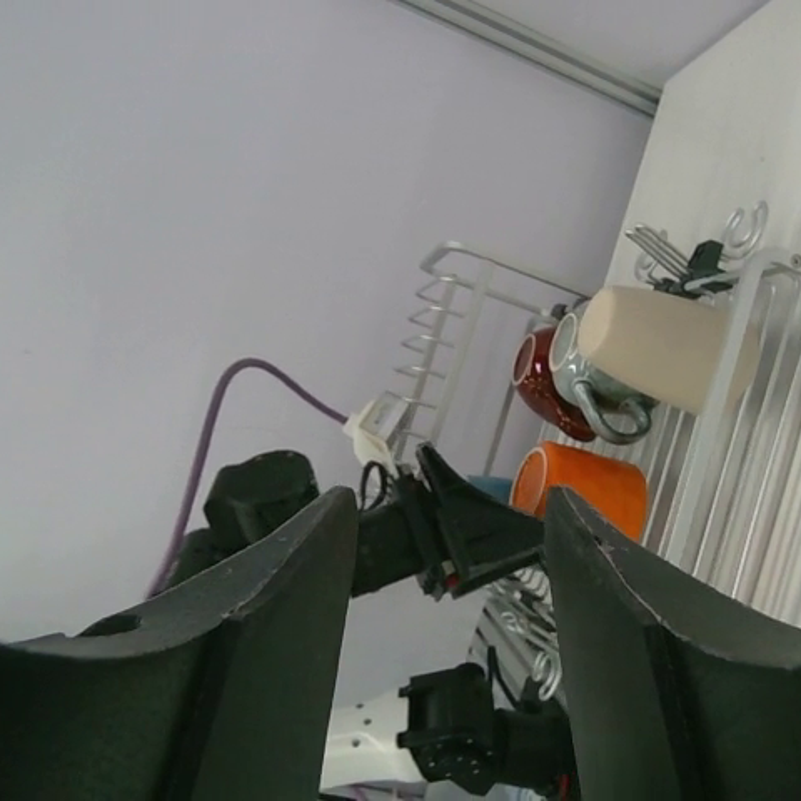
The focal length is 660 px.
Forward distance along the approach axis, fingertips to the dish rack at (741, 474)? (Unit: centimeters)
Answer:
19.5 cm.
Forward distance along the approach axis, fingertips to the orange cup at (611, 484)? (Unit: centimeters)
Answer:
20.2 cm.
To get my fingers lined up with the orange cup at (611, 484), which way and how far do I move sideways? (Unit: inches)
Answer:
4.7 in right.
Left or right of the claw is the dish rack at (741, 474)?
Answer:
Right.
